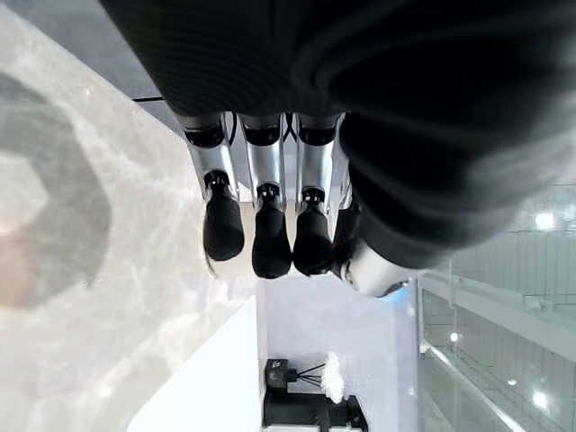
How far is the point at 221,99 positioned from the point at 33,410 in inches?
4.95

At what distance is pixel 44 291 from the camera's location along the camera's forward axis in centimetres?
10.4

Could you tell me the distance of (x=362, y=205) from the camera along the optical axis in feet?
0.24

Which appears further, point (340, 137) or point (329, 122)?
point (329, 122)

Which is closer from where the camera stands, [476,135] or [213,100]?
[476,135]

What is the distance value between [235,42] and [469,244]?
0.07m

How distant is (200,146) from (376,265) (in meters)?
0.09

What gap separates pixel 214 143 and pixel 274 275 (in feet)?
0.21

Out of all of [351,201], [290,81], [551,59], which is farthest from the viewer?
[351,201]

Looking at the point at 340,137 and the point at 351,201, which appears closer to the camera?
the point at 340,137

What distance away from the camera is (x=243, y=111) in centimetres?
7.5

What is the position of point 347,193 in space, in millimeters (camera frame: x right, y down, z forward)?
(18, -13, 89)

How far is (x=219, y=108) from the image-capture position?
7.6cm

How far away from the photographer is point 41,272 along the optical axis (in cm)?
10.3

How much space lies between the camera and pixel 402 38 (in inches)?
1.75

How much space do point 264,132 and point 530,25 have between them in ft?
0.32

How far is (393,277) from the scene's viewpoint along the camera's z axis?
0.294 feet

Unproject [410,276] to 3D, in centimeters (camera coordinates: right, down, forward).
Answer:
(3.8, 1.4, 8.8)

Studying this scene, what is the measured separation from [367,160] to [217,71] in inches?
1.57

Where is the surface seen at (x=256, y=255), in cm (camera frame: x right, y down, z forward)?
(-1.7, 1.0, 12.7)

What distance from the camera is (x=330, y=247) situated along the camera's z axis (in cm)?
12.1

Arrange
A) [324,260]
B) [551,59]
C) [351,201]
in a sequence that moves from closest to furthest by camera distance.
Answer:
1. [551,59]
2. [351,201]
3. [324,260]

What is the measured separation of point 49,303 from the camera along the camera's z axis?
4.15 inches
